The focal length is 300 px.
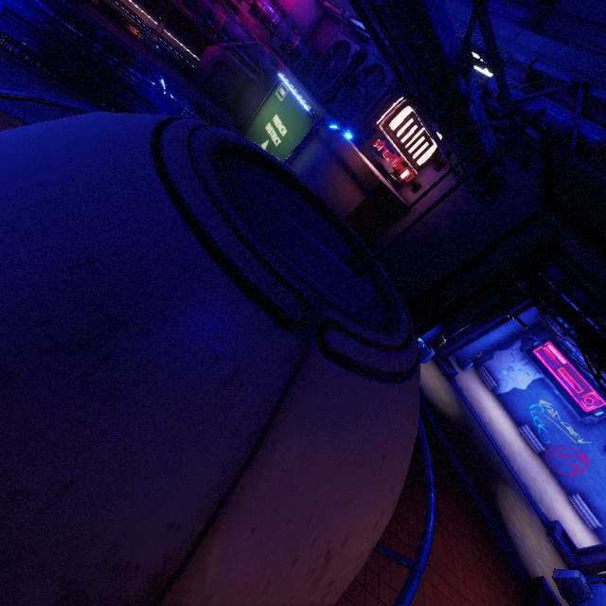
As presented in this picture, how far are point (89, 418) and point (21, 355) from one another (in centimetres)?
53

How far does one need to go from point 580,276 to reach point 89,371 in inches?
727

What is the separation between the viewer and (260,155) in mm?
4371

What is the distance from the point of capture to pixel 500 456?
19.3m

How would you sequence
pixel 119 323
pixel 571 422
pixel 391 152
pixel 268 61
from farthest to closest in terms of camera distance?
pixel 571 422
pixel 268 61
pixel 391 152
pixel 119 323

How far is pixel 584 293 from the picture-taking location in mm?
14547

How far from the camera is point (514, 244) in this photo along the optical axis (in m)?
13.6

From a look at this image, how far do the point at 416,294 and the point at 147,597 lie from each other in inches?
616

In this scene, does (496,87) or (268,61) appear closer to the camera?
(496,87)

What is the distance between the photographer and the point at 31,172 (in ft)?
7.21

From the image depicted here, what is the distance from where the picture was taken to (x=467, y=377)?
86.5 ft

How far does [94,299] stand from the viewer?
186 centimetres

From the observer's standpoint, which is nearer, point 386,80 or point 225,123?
point 386,80

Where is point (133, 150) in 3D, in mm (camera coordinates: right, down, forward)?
(-1399, -1259, 2494)

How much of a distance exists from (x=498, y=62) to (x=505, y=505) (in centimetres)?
1905

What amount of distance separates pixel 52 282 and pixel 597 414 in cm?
3502

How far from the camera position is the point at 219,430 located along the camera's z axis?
1.93 metres

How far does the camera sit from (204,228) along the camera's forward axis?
88.4 inches

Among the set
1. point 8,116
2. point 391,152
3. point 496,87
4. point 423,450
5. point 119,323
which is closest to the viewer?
point 119,323

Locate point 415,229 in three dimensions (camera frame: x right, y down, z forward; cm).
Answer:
(613, -401, 1656)

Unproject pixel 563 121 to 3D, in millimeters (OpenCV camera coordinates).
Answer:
(9618, -6686, 11172)

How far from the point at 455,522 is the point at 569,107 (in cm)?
1755

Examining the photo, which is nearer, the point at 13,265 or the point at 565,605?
the point at 13,265
